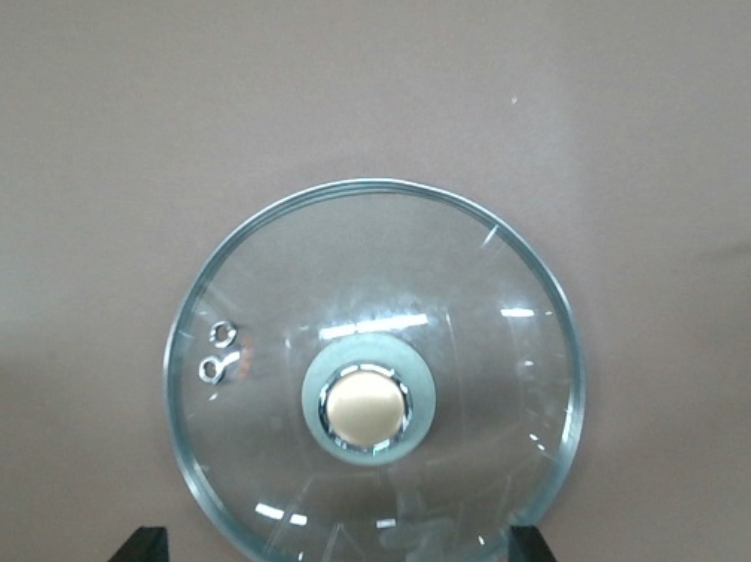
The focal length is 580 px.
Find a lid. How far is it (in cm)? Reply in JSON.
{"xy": [376, 363], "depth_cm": 29.3}
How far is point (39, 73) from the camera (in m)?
0.332
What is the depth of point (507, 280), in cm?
32.9
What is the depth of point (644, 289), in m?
0.328
